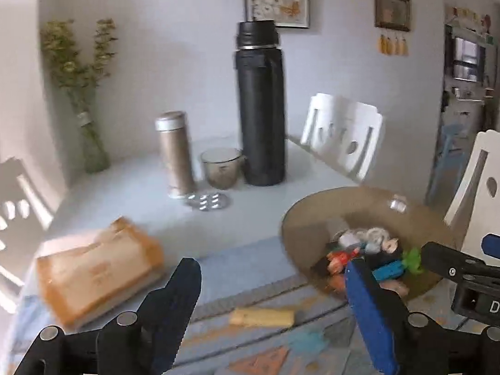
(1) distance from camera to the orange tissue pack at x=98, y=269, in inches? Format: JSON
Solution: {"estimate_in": 13.0}
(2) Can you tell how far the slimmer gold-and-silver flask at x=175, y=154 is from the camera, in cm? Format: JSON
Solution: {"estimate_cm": 61.4}
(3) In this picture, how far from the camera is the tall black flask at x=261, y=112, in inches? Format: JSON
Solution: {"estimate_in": 23.9}
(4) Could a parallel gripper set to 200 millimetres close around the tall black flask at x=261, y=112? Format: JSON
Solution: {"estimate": true}
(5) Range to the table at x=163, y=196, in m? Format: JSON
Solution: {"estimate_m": 0.672}
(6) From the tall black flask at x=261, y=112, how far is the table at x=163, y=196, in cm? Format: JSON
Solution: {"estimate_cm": 31.4}
